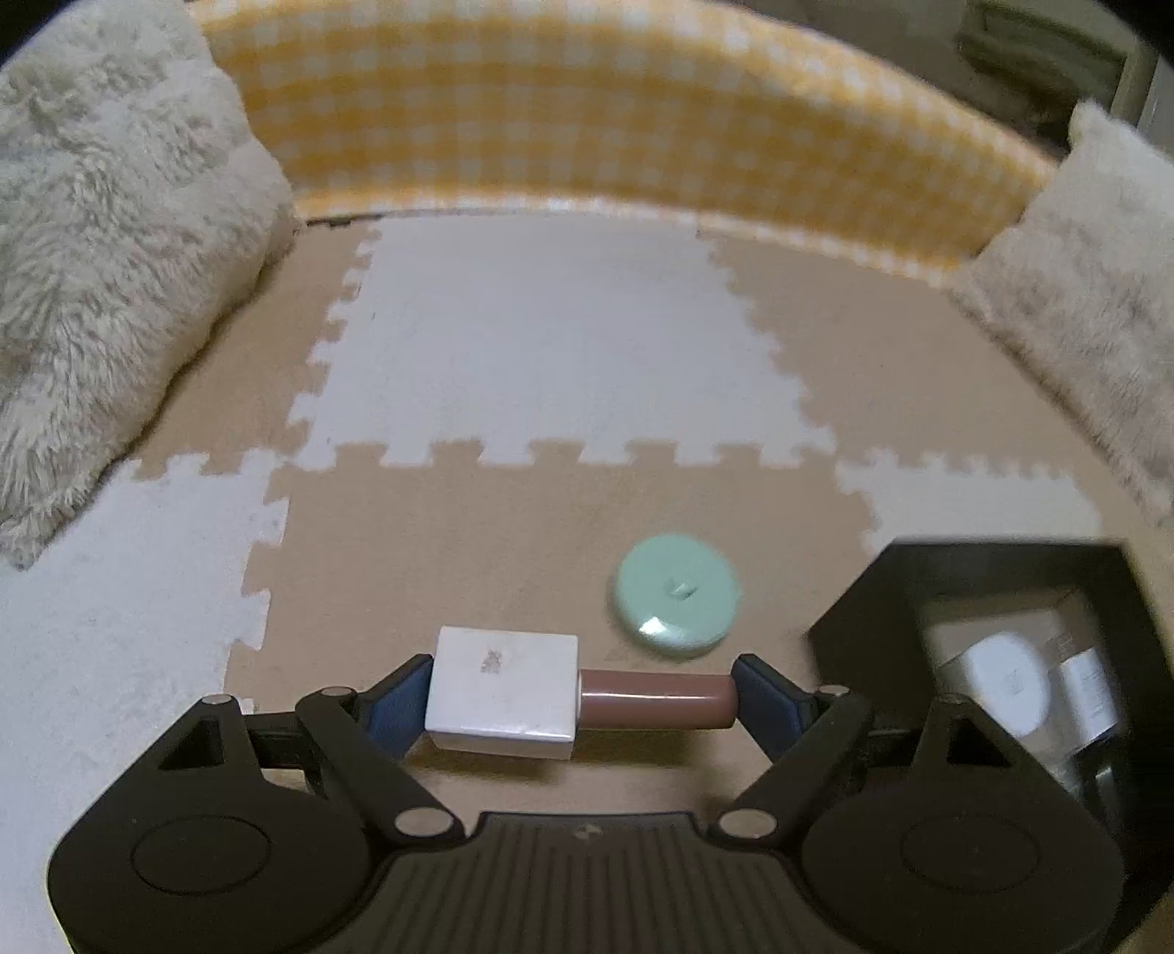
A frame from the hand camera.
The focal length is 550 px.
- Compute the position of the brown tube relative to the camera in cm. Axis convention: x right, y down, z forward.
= 0.7, 4.2, 13.5
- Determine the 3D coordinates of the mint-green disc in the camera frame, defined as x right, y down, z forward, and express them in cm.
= 3.4, 2.1, 20.5
